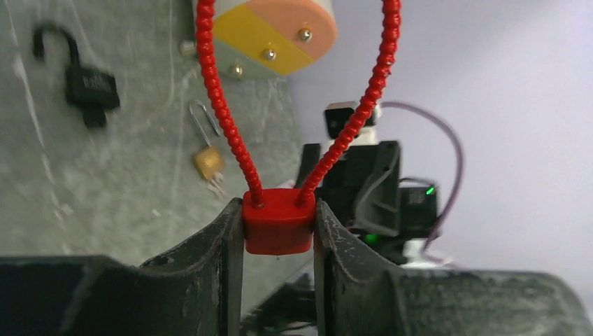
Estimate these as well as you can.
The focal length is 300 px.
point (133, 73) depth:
450 millimetres
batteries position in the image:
not in frame
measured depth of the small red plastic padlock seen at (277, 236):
134 millimetres
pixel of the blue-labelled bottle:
not found
